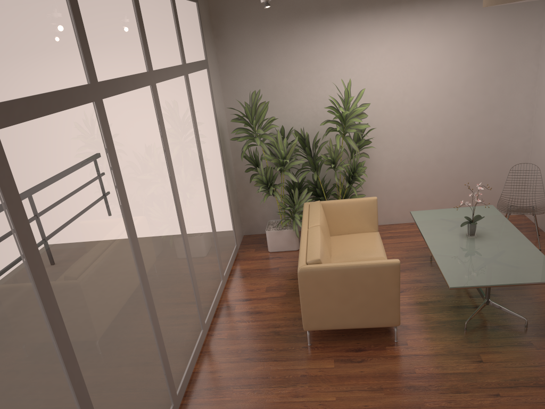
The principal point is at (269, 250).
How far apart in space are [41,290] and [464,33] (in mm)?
5654

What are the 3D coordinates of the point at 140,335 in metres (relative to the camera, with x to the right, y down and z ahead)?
(-0.86, 0.57, 3.13)

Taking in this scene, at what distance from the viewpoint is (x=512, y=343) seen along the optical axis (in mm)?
4017

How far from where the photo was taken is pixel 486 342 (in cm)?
407

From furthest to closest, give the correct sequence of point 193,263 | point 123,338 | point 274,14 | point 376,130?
point 376,130, point 274,14, point 193,263, point 123,338

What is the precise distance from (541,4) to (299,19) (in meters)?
2.81

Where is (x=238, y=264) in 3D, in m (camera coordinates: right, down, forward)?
(-0.40, 0.19, 6.12)

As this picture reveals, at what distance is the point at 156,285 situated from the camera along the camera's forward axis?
11.4 ft

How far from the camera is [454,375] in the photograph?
3.74 meters

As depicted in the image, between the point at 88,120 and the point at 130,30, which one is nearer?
the point at 88,120

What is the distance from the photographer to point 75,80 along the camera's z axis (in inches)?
100

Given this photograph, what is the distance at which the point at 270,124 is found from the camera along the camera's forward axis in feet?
19.0

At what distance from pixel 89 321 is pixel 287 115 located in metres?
4.52

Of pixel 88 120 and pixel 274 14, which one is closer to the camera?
pixel 88 120

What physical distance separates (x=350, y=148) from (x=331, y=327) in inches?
107

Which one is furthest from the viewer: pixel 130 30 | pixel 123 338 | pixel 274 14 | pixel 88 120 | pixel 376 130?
pixel 376 130

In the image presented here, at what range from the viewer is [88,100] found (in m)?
2.65

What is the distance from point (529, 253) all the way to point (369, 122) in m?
2.79

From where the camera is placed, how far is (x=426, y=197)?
258 inches

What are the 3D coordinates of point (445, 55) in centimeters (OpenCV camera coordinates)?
(218, -240, 579)

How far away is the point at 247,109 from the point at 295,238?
1.78 meters

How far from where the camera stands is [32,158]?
2.12m
